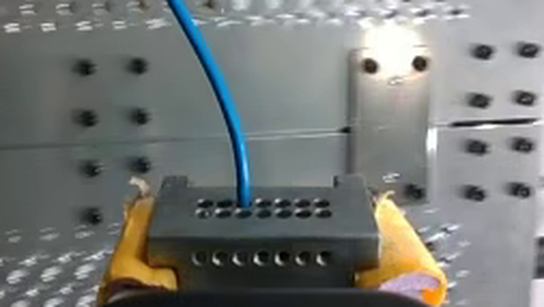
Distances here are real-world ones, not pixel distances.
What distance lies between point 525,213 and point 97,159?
10.84 inches

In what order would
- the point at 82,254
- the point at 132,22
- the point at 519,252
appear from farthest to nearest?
1. the point at 519,252
2. the point at 82,254
3. the point at 132,22

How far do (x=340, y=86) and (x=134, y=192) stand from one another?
142 millimetres

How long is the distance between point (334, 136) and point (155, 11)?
0.432 ft

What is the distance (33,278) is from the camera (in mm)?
395

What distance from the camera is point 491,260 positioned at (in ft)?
1.424

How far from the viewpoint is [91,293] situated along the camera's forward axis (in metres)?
0.402

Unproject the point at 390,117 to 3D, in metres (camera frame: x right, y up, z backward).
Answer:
(0.073, 0.023, -0.399)

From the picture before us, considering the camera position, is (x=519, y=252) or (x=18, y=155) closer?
(x=18, y=155)

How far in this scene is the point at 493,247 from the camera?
0.432m

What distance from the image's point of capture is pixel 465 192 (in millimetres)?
422

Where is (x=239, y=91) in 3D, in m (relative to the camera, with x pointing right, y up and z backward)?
(-0.020, 0.038, -0.389)

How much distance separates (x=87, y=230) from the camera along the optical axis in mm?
394

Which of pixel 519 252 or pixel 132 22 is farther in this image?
pixel 519 252

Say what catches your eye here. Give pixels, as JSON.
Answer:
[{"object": "connector", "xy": [261, 230]}]

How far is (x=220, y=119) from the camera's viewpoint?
39.1cm

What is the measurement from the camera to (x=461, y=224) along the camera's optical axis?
0.426m

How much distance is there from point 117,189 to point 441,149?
0.204 m
